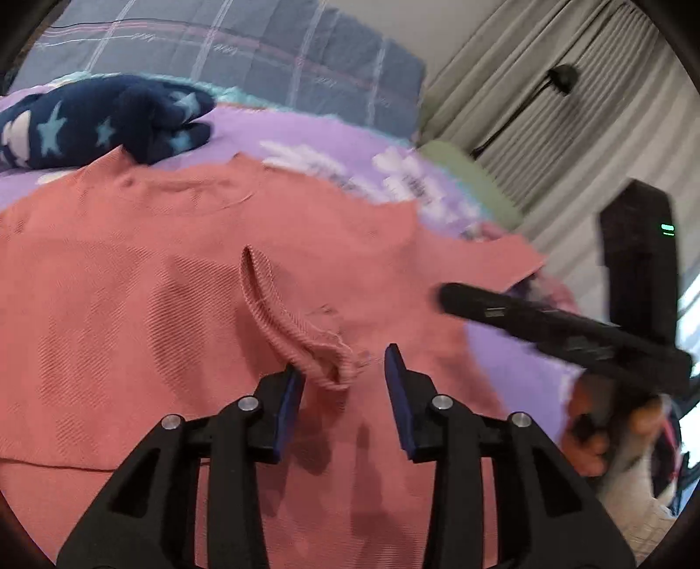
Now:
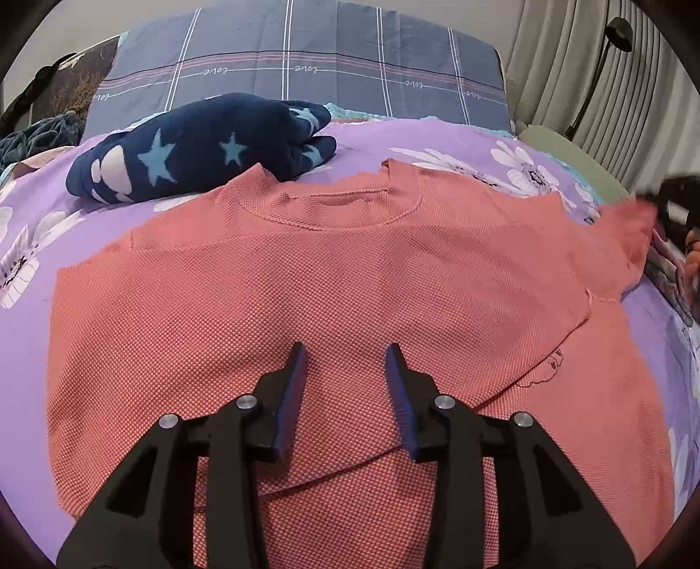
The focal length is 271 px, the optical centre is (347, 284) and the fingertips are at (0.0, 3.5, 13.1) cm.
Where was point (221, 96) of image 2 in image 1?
[114, 76]
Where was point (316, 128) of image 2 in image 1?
[195, 114]
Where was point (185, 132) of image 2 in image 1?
[76, 109]
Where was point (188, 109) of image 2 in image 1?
[86, 85]
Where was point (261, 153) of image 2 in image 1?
[127, 137]
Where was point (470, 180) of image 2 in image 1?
[319, 180]
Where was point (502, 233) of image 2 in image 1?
[331, 233]
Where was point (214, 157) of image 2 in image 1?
[90, 138]
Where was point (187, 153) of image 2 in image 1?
[72, 130]
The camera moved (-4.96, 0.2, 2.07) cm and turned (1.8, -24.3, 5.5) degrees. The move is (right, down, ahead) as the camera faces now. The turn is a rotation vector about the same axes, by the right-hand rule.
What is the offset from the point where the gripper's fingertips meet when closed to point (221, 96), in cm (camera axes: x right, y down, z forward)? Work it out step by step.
Same point in image 1: (114, 76)
Lens distortion: too large to triangulate
Depth ≈ 18.5 cm
Right of the camera ≈ -11.7 cm
Down from the camera ≈ -17.4 cm
From the fingertips = (right, down, depth) − fingertips = (-11.7, -17.4, 18.5) − (0.0, 3.5, 13.1) = (-11.7, -20.9, 5.4) cm
Would closing now pinch that exact spot? no
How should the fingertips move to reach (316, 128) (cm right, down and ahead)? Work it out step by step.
Same point in image 1: (195, 114)
Lens distortion: too large to triangulate
Depth ≈ 27.9 cm
Right of the camera ≈ -3.7 cm
Down from the camera ≈ -18.4 cm
From the fingertips = (right, down, depth) − fingertips = (-3.7, -18.4, 27.9) − (0.0, 3.5, 13.1) = (-3.7, -21.9, 14.8) cm
Would closing now pinch that exact spot? no
